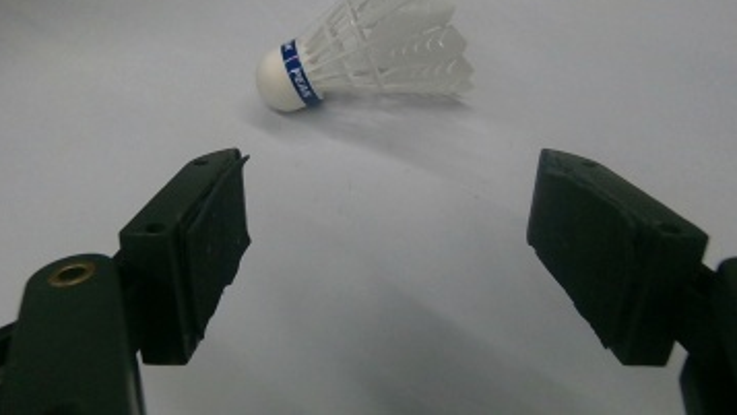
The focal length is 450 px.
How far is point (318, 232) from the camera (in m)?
0.15
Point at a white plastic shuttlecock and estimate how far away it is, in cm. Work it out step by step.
Pixel: (385, 44)
Opposite edges: (257, 75), (453, 9)
Size in pixels = sqrt((453 - 257)^2 + (75 - 9)^2) = 207 px
Actual size ≈ 7.5 cm
Depth = focal length * actual size / size in pixels = 450 * 7.5 / 207 = 16.3 cm
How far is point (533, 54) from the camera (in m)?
0.20
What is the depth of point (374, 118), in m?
0.18
